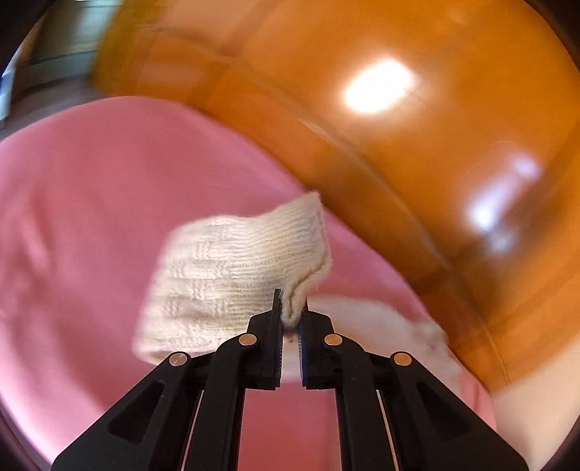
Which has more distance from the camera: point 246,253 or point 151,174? point 151,174
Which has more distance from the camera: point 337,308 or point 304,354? point 337,308
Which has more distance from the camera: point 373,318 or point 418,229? point 418,229
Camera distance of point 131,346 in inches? 5.3 in
